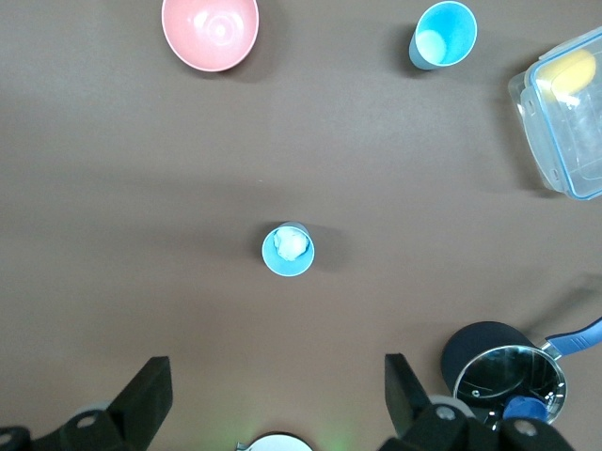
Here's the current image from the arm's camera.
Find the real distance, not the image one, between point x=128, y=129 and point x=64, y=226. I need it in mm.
Around 213 mm, point to point.
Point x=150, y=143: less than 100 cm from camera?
yep
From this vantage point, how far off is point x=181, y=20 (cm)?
Point x=181, y=20 sits about 51.9 cm away.
